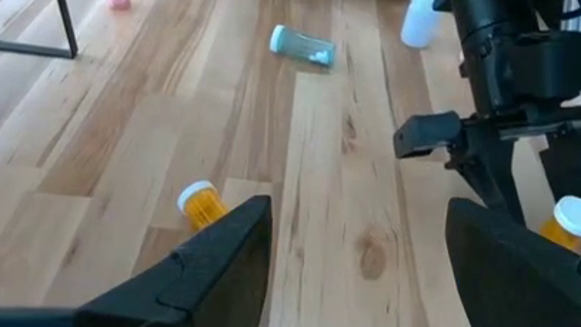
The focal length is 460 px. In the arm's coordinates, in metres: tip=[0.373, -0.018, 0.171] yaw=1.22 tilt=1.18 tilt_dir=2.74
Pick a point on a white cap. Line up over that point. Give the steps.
White cap: at (577, 216)
Spot straight below the gripper: below the picture
Offset right in the picture ≈ 0.162 m
Offset up in the picture ≈ 0.110 m
Picture right, in the arm's axes = (cos(yaw), sin(yaw)) = (cos(1.22), sin(1.22)) = (0.344, 0.939)
Picture up, in the arm's axes = (-sin(yaw), cos(yaw)) = (-0.939, 0.344)
Move = offset right × picture right + offset up × picture up = 0.162 × (0.344, 0.939) + 0.110 × (-0.939, 0.344) = (-0.048, 0.190) m
Goal = tip + move = (0.373, -0.018) + (-0.048, 0.190) = (0.325, 0.172) m
Distance to move = √((-0.048)² + 0.190²) = 0.196 m
Lined up to begin with (within 0.02 m)? 0.196 ≥ 0.02, so no
